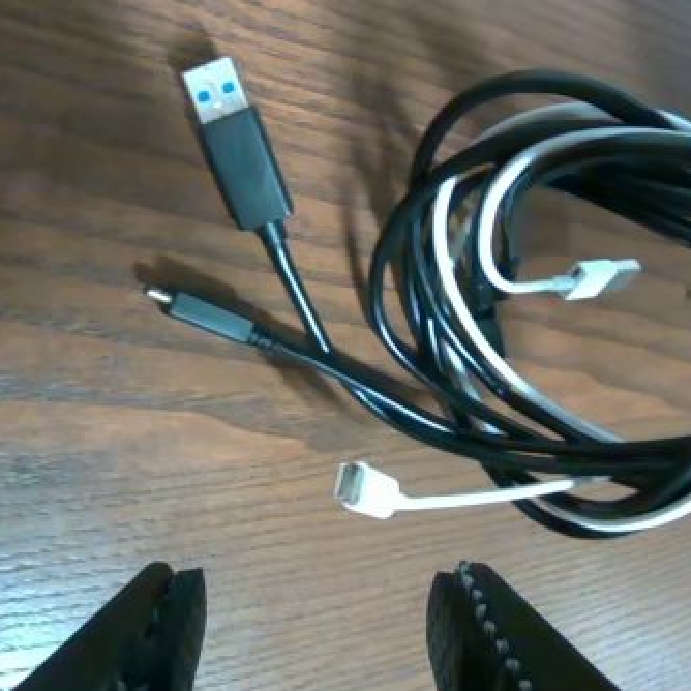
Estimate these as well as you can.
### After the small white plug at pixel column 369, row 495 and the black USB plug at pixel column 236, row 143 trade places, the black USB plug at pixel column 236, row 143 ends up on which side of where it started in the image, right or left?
right

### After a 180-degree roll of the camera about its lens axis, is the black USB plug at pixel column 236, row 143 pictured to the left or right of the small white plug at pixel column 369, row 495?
right

